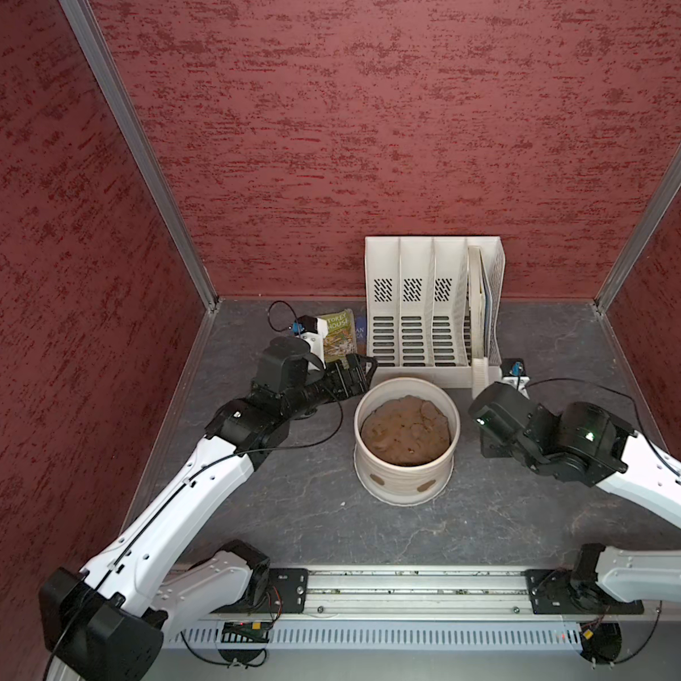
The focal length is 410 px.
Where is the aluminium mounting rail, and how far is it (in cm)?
(345, 596), 76.2 cm
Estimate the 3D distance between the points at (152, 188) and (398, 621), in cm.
105.3
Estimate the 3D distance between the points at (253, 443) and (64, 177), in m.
0.604
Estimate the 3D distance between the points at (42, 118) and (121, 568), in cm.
70.2
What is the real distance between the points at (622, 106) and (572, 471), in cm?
79.2
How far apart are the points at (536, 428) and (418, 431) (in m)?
0.370
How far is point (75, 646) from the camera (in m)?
0.408
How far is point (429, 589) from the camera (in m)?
0.772
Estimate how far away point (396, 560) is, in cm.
79.4
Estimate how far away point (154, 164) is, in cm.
92.7
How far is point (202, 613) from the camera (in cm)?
55.6
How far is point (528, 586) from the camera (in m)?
0.759
